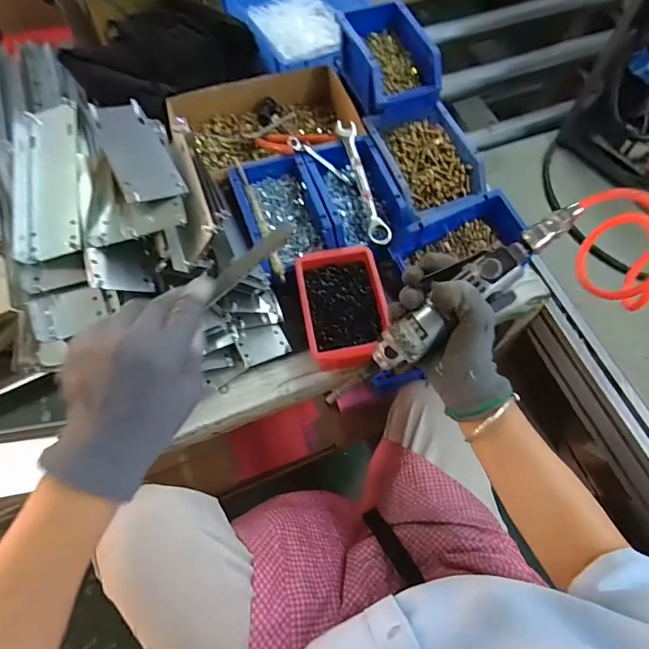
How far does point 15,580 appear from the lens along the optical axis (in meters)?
0.258

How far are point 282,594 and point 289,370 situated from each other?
252mm

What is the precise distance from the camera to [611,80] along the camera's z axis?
601 millimetres

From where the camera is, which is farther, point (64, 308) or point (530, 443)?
point (64, 308)

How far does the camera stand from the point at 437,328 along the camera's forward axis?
0.367 meters

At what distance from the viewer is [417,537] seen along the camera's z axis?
0.508 m

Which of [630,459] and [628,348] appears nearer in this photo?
[630,459]

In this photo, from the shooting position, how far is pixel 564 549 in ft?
1.071

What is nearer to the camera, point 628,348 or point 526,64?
point 628,348

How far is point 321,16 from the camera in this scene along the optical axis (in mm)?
821

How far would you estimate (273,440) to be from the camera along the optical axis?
33.03 inches

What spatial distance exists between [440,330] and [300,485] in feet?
3.043

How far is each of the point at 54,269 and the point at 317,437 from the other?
0.559m

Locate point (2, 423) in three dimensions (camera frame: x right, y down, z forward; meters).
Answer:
(-0.390, 0.125, 0.532)

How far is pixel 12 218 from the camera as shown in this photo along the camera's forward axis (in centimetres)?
45.9

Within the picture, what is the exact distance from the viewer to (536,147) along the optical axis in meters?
0.715

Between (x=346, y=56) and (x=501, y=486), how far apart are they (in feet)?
2.066

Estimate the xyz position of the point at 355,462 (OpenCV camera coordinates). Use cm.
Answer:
(9.4, 40.9, 117.1)

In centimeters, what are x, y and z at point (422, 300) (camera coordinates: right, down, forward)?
(9.1, -1.9, 37.4)

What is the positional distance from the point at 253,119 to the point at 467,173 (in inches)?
13.87

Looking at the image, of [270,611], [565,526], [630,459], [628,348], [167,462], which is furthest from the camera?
[167,462]

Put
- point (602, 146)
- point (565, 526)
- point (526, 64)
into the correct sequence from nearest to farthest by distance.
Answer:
1. point (565, 526)
2. point (602, 146)
3. point (526, 64)

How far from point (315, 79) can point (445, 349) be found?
538mm
